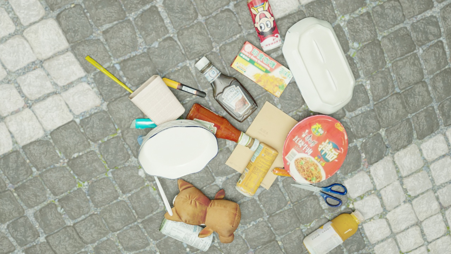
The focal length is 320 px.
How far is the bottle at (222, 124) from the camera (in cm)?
86.5
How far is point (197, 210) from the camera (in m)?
0.822
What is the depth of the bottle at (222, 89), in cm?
85.2
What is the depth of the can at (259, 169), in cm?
88.4
